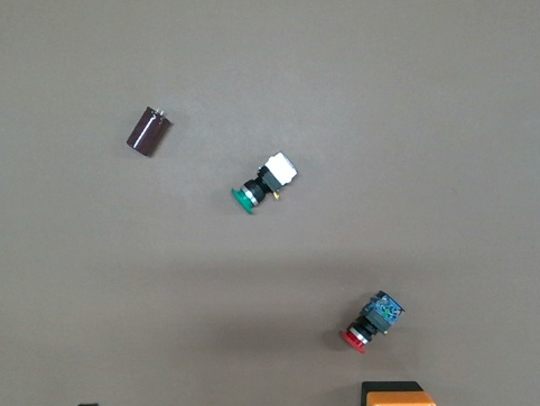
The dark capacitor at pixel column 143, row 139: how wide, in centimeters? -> about 3.3 cm
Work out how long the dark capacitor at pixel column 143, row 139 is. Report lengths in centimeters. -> about 5.5 cm
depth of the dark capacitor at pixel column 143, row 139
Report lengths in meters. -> about 0.511 m
